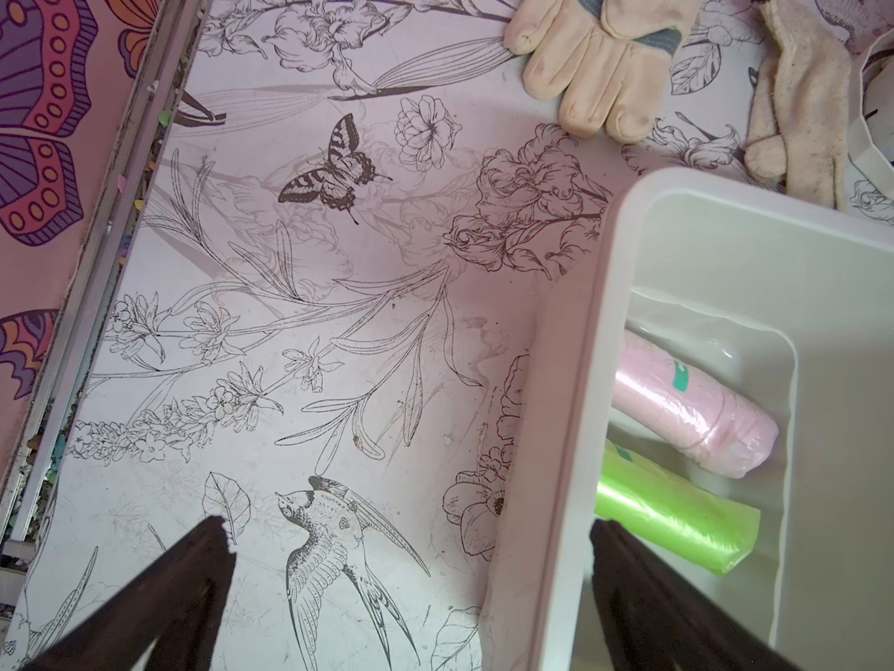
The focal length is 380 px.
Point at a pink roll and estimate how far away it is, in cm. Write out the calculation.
Pixel: (666, 395)
Edges: (666, 441), (708, 375)
Size in the image = sqrt((708 - 666)^2 + (441 - 375)^2) = 78 px
True size ≈ 5.0 cm
Depth = focal length * true size / size in the image = 380 * 5.0 / 78 = 24.4 cm
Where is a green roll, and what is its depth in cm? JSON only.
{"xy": [700, 525], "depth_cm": 23.8}
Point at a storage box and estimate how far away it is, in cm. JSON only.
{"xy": [812, 303], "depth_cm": 21.8}
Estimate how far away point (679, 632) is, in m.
0.07
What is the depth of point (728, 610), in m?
0.26
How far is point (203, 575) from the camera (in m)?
0.08
